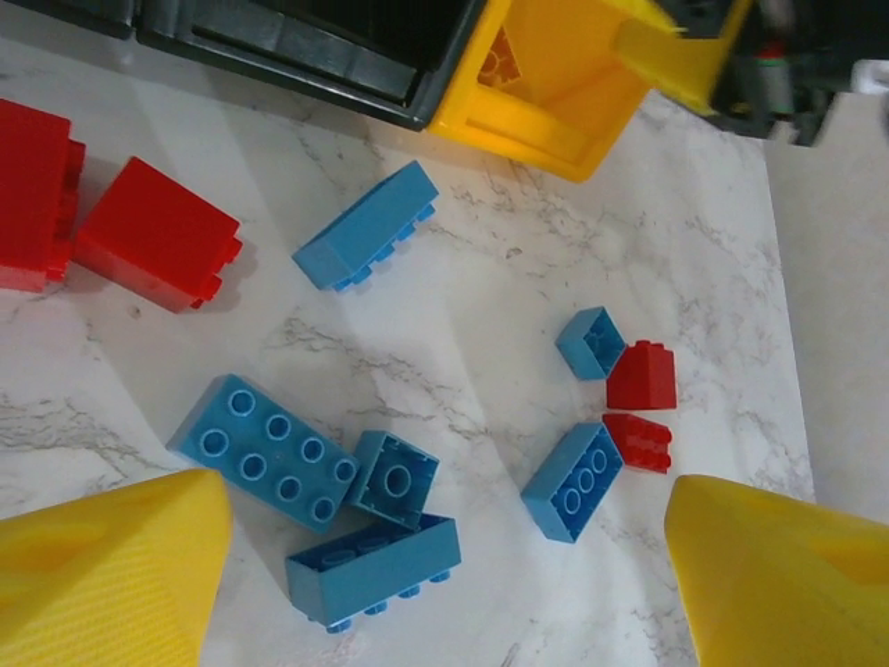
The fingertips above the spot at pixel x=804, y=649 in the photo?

Yes

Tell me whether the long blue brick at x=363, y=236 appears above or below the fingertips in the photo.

Above

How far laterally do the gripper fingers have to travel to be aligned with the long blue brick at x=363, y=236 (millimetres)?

Left 36 millimetres

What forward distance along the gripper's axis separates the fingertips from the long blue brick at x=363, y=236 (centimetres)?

Approx. 14.2 centimetres

